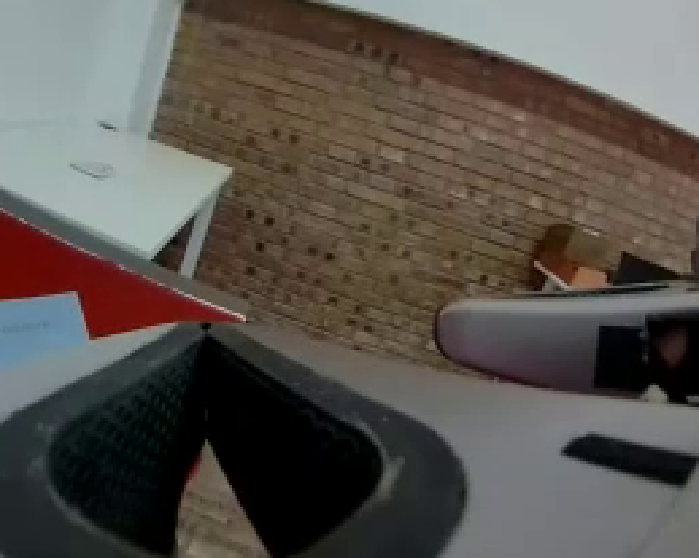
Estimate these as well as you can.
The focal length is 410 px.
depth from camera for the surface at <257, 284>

Around 70.7 in

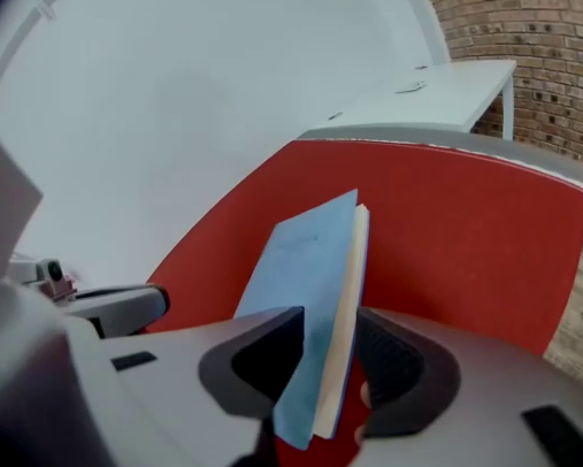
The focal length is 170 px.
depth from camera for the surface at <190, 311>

Around 12.5 in

